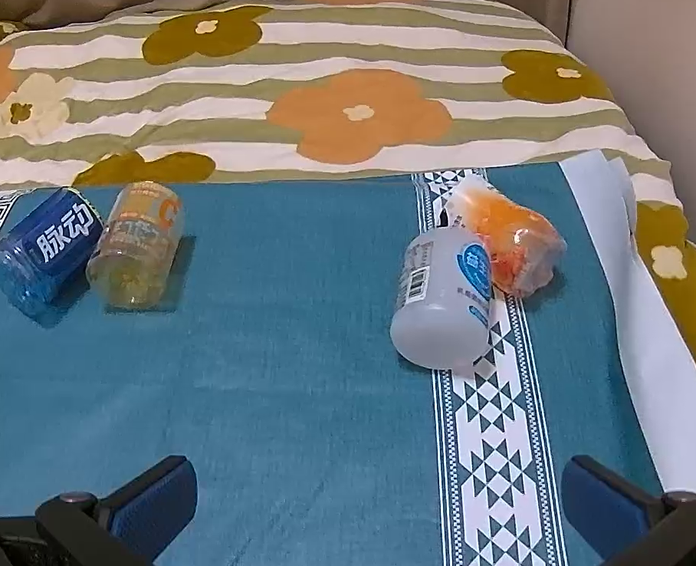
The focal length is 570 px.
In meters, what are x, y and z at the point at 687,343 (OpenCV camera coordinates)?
(0.367, 0.059, 0.539)

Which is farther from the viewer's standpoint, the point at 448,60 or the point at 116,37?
the point at 116,37

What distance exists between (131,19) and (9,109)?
0.368 meters

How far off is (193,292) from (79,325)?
9.1 cm

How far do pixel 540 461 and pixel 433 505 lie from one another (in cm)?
7.1

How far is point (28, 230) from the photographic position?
14.81 inches

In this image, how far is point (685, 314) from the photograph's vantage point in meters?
0.543

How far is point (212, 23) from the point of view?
1.113 m

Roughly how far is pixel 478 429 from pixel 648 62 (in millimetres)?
1020

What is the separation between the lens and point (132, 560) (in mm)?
68

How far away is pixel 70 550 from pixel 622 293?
0.373m

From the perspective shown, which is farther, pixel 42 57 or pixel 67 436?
pixel 42 57

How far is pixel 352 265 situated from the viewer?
0.427m

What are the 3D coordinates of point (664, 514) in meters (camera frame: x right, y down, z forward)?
(0.056, 0.040, 0.084)

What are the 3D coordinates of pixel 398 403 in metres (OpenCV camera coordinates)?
(0.031, 0.074, 0.348)

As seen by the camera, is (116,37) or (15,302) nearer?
(15,302)

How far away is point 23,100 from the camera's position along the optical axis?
40.04 inches

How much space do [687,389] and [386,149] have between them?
622mm

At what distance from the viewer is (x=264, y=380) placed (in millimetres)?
360

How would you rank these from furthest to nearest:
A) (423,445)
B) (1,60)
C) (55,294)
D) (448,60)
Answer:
(1,60) → (448,60) → (55,294) → (423,445)

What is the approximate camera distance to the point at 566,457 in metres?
0.318

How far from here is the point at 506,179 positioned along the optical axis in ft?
1.653

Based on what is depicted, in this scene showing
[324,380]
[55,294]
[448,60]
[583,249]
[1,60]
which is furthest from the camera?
[1,60]
